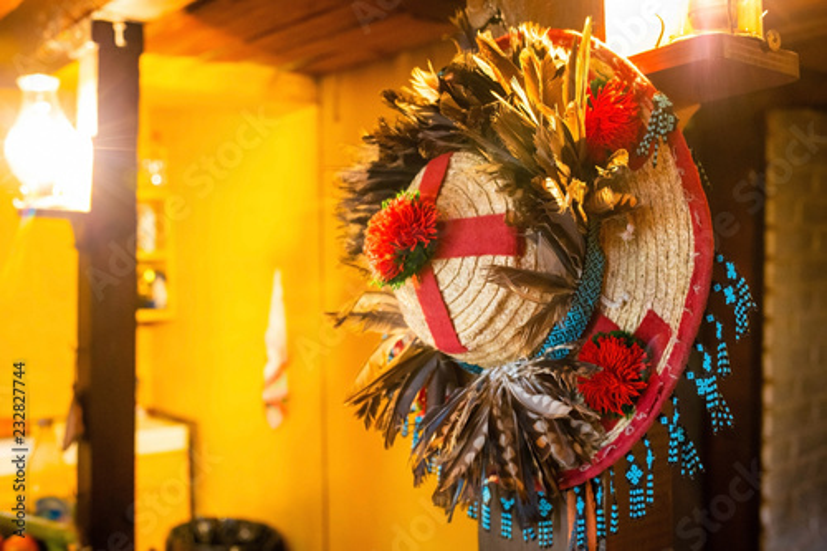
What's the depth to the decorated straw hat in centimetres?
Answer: 91.3
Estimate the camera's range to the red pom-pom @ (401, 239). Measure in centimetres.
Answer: 93.7
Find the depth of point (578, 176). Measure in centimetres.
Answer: 88.7
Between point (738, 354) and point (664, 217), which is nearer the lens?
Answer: point (664, 217)
